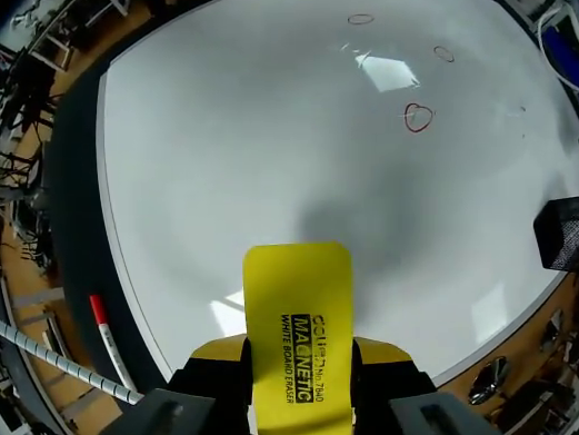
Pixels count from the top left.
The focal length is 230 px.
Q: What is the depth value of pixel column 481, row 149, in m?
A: Roughly 0.181 m from the viewpoint.
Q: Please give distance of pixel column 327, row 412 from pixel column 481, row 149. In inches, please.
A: Estimated: 10.6 in.
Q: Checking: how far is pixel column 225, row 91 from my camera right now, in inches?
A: 8.2 in or so.
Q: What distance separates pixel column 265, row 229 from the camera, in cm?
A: 19.3 cm, roughly.
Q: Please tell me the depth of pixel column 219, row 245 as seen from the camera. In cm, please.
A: 19.6 cm, roughly.
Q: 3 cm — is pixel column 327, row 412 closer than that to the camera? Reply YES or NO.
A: NO.
